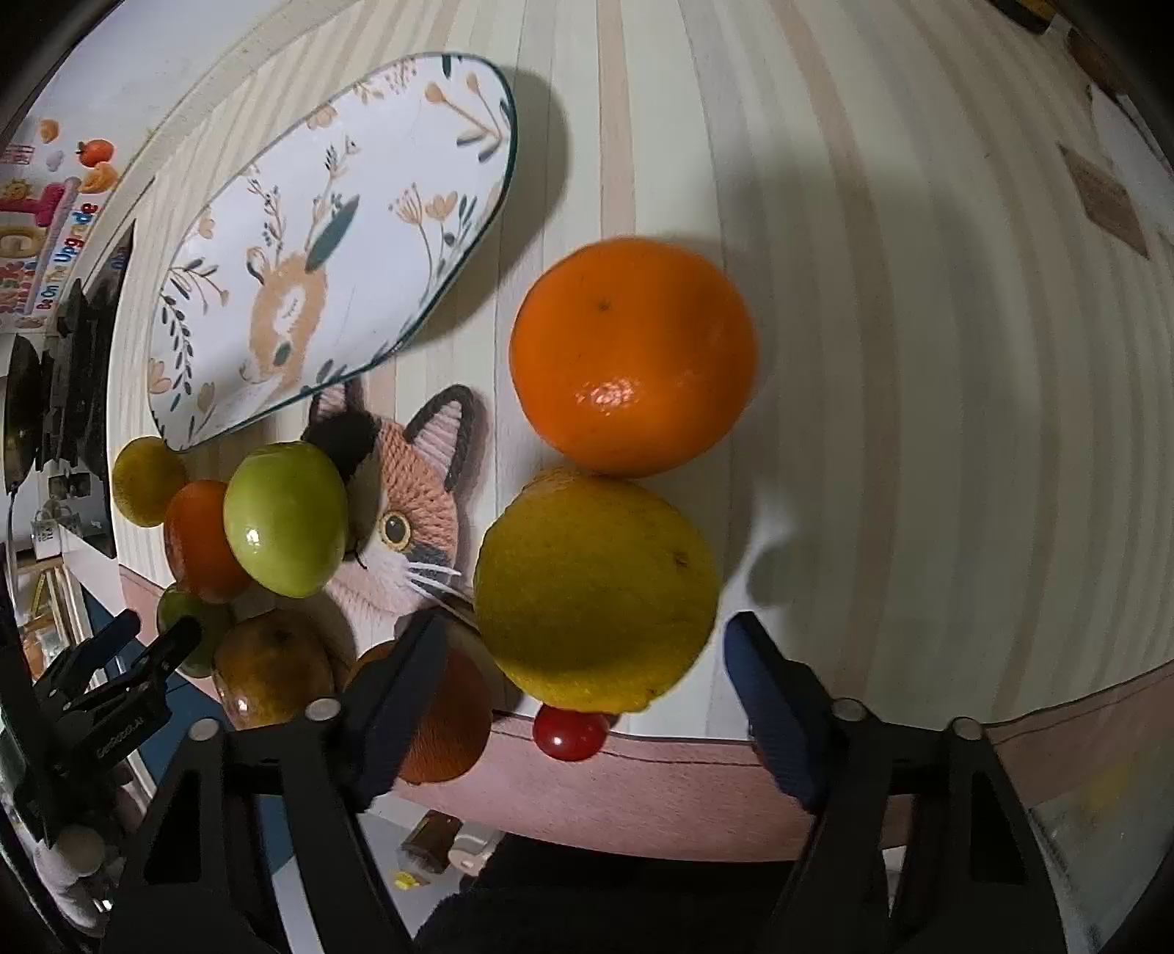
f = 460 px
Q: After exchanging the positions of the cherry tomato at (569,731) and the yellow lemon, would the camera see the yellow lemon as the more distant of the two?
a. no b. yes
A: b.
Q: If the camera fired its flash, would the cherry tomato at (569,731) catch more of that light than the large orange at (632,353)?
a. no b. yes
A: a.
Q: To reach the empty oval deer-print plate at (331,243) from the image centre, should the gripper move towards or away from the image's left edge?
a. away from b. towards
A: b.
